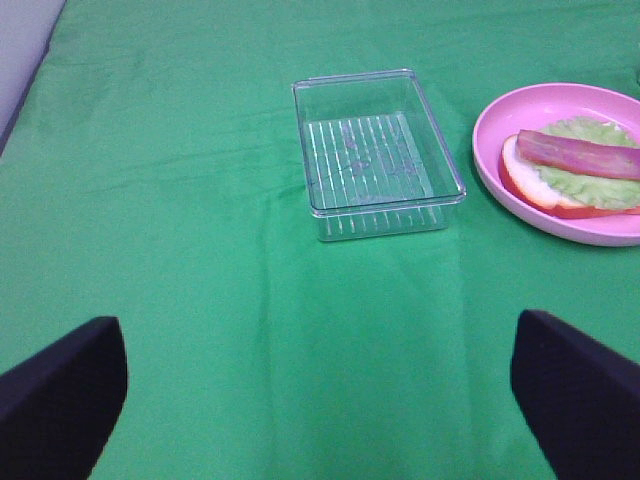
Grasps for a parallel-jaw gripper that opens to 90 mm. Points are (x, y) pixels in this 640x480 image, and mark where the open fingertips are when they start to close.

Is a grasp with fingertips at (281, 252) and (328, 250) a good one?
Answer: No

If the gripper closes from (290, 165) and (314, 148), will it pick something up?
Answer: No

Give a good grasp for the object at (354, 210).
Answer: [[407, 152], [452, 147]]

